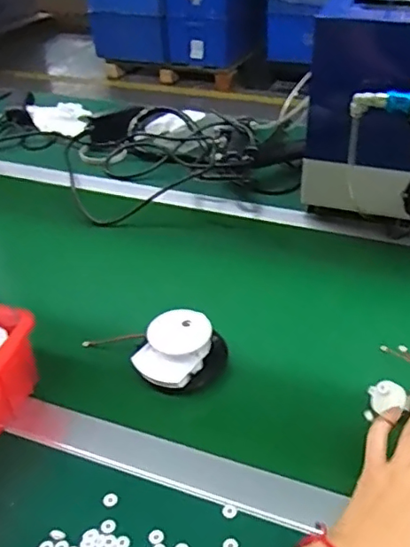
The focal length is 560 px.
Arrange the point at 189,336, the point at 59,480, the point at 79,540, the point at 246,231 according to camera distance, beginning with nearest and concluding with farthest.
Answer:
1. the point at 79,540
2. the point at 59,480
3. the point at 189,336
4. the point at 246,231

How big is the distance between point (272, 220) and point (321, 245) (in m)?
0.086

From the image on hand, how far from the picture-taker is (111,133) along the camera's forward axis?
102.3 cm

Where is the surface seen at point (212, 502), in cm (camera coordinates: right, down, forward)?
(0.6, 19.1, 48.3)

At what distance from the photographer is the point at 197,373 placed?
572 millimetres

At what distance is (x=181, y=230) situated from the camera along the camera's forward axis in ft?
2.771

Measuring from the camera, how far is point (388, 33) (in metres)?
0.896

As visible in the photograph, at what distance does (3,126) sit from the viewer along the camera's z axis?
3.627 feet

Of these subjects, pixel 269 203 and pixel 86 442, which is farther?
pixel 269 203

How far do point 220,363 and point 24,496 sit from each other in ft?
0.715

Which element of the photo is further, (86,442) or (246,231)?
(246,231)

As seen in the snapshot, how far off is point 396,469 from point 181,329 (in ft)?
0.804

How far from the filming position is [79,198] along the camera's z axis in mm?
901

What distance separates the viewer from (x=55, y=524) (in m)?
0.467

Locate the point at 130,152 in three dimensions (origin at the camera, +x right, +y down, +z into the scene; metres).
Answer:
(-0.132, -0.214, 0.994)

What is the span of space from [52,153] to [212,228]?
14.89 inches

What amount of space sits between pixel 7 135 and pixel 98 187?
0.951 ft

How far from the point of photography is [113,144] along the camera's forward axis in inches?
39.77

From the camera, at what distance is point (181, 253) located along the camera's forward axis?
0.872 meters

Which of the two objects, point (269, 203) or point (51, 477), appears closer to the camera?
point (51, 477)

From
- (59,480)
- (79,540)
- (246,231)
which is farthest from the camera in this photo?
(246,231)

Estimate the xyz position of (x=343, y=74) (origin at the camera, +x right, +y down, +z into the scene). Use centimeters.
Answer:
(24.0, -34.5, 95.6)
